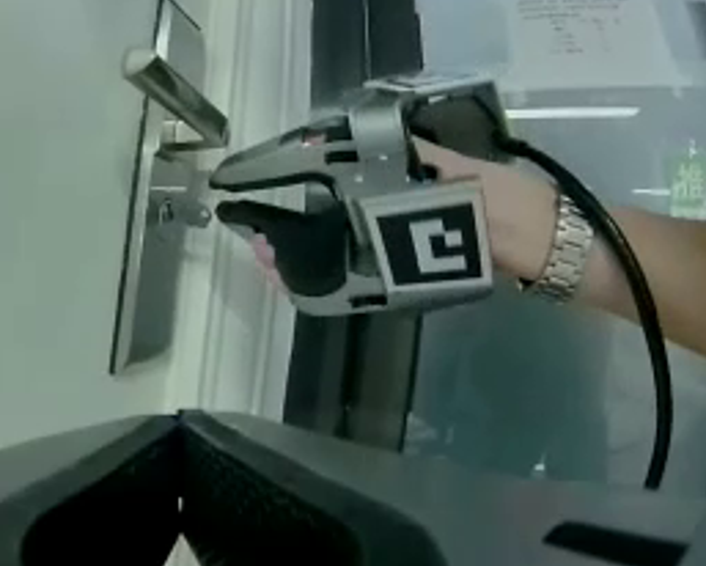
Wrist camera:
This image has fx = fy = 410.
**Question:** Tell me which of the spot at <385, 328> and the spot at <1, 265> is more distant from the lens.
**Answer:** The spot at <385, 328>.

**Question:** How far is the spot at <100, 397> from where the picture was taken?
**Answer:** 26.9 centimetres.

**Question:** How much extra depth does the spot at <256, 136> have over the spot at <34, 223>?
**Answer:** 22.3 centimetres.

